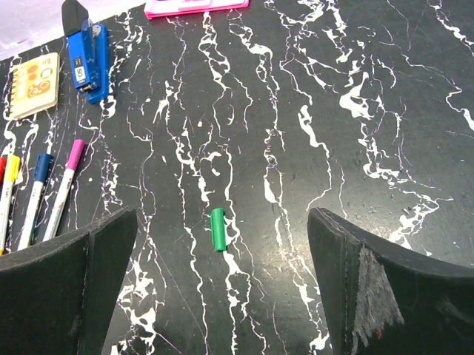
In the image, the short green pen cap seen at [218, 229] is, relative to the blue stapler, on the right.
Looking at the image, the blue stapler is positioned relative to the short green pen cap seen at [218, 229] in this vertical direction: up.
